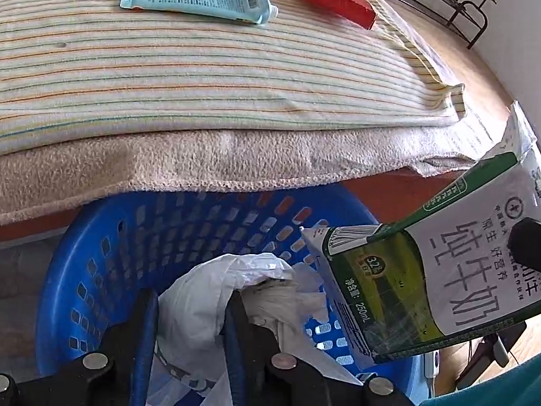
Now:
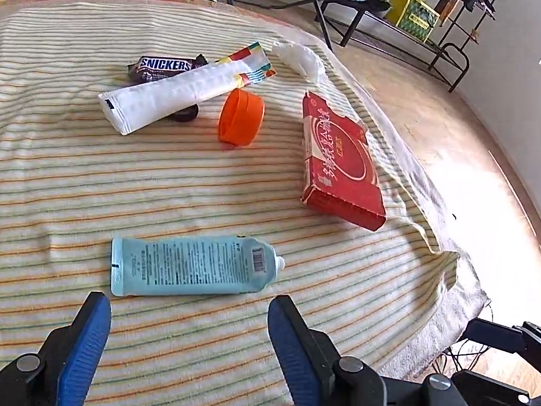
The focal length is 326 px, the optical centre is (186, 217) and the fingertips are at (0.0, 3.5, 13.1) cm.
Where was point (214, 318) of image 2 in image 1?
[213, 34]
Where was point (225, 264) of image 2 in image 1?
[222, 0]
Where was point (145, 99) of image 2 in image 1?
out of view
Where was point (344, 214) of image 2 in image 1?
[334, 5]
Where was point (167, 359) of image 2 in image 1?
[166, 48]
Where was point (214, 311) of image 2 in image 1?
[213, 29]
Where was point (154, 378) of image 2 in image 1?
[151, 58]
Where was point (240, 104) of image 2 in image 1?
out of view
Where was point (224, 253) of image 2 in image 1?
out of view
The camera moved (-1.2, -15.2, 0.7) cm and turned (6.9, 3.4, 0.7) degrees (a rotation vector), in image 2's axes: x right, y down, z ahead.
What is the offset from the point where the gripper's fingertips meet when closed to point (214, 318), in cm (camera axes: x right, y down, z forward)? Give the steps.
In image 1: (213, 34)
Lens distortion: too large to triangulate
Estimated depth: about 18.6 cm
Right of the camera: about 1.6 cm
Down from the camera: about 6.0 cm
From the fingertips = (right, down, depth) - fingertips = (1.6, 6.0, 18.6) - (0.0, 3.5, 13.1) = (1.6, 2.5, 5.5) cm
Would closing now pinch that exact spot? no
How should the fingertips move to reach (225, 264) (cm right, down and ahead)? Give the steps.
In image 1: (222, 0)
Lens distortion: too large to triangulate
Estimated depth: about 19.5 cm
Right of the camera = (x - centre x) * depth / focal length = (225 - 186) * 19.5 / 326 = 2.3 cm
Down from the camera = (y - centre y) * depth / focal length = (264 - 217) * 19.5 / 326 = 2.8 cm
From the fingertips = (right, down, depth) - fingertips = (2.3, 2.8, 19.5) - (0.0, 3.5, 13.1) = (2.3, -0.7, 6.4) cm
Would closing now pinch that exact spot? no
